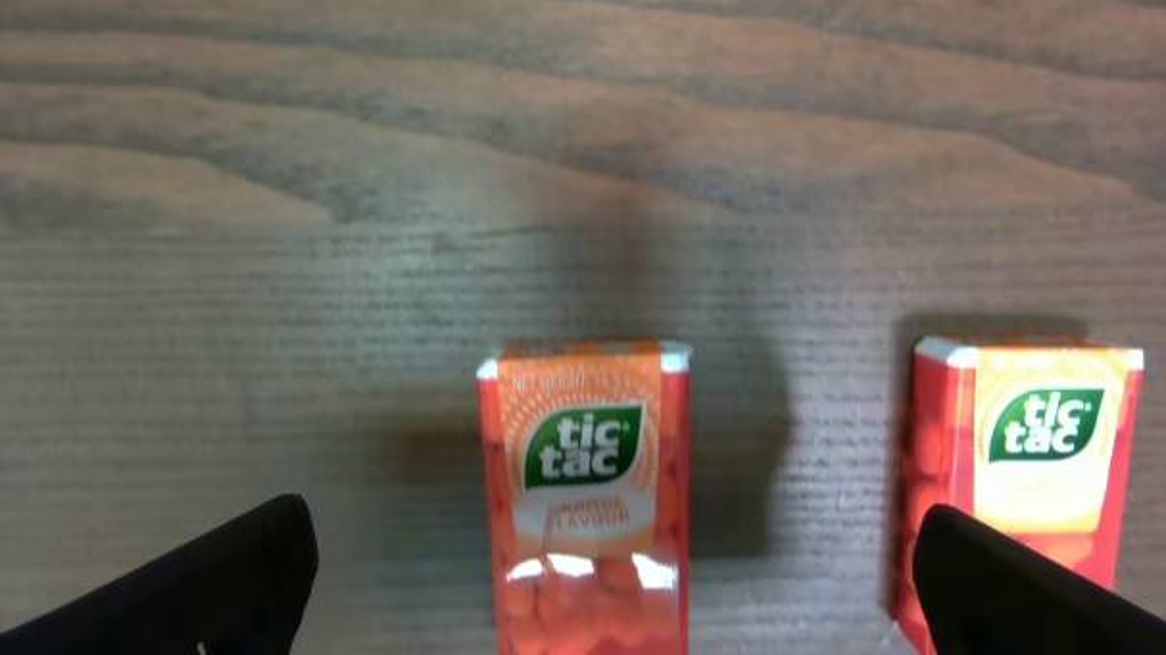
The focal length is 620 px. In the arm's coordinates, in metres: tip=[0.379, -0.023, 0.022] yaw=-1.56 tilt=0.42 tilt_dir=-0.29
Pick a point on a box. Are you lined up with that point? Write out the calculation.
Box: at (583, 402)
Where the gripper would land: (596, 502)
Error right in the image ≈ -0.003 m
Error up in the image ≈ 0.018 m
Image right, in the arm's axes = (cos(yaw), sin(yaw)) = (cos(-1.56), sin(-1.56)) = (0.011, -1.000)
Image up, in the arm's axes = (-sin(yaw), cos(yaw)) = (1.000, 0.011)
Move = error right × image right + error up × image up = -0.003 × (0.011, -1.000) + 0.018 × (1.000, 0.011) = (0.018, 0.003) m
New position = tip + move = (0.379, -0.023) + (0.018, 0.003) = (0.397, -0.020) m
Length of the move = √(0.018² + 0.003²) = 0.018 m
Lined up (within 0.02 m)? 0.018 < 0.02, so yes
